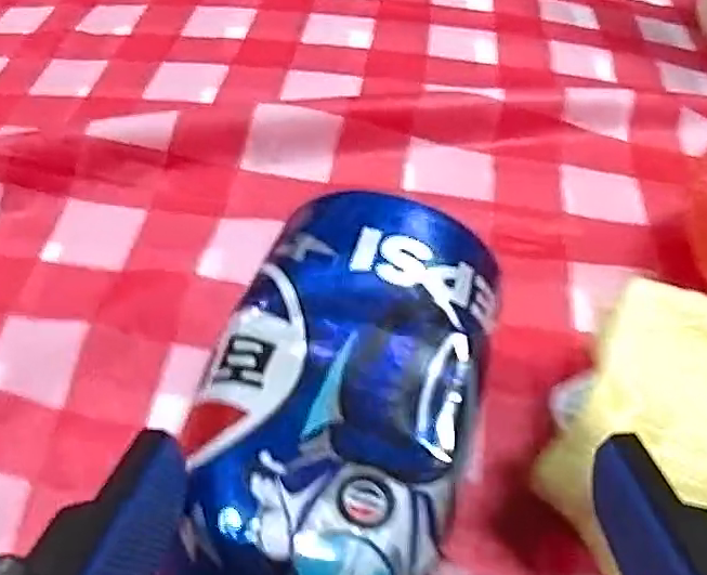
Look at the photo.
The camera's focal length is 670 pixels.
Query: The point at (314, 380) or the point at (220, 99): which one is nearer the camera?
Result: Checking the point at (314, 380) against the point at (220, 99), the one with less depth is the point at (314, 380).
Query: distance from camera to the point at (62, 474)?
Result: Relative to the camera, the point at (62, 474) sits at a depth of 17.6 cm.
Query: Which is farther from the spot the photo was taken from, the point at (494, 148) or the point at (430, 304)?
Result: In terms of distance to the camera, between the point at (494, 148) and the point at (430, 304) the larger belongs to the point at (494, 148).
